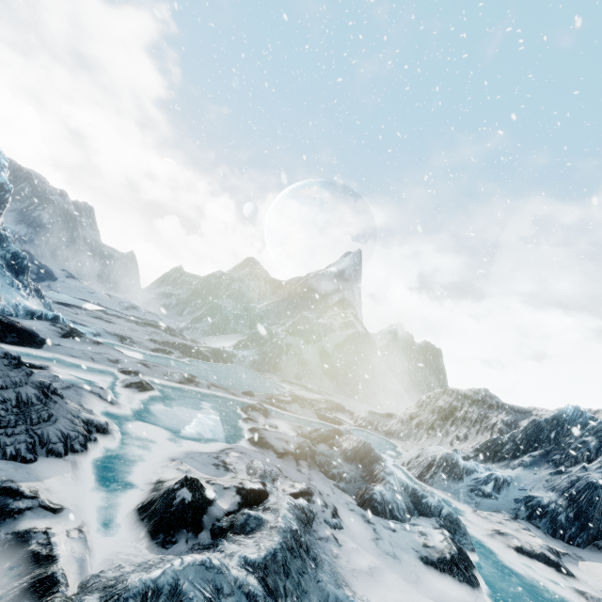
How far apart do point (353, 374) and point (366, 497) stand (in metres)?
36.6

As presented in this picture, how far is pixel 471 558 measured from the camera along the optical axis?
6730 millimetres

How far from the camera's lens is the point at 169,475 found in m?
5.34

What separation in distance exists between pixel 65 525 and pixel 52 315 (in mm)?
15882

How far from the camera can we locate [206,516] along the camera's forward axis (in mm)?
4316

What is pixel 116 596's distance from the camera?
8.32ft

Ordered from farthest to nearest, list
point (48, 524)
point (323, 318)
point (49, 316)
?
point (323, 318), point (49, 316), point (48, 524)

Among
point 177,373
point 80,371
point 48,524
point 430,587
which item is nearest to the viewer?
point 48,524

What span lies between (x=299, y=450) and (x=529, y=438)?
12808 mm

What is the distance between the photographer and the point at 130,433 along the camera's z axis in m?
7.01

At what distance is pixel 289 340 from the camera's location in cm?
4522

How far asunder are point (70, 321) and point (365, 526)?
2030cm

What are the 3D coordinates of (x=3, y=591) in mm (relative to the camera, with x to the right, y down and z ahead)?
(-2639, 2572, 2668)

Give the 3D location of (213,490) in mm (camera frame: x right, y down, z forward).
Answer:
(-1413, 3077, 4887)

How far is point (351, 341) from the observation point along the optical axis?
46.8 m

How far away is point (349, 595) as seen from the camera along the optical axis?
12.8 feet

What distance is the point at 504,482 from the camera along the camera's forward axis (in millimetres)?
11930

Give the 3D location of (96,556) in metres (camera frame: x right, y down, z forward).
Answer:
(-2.37, 2.96, 3.49)

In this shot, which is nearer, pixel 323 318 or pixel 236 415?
pixel 236 415

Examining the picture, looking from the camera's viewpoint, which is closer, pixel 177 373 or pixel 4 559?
pixel 4 559

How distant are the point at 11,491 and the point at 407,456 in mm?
13686

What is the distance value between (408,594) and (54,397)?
7.20 m

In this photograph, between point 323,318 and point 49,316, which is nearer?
point 49,316
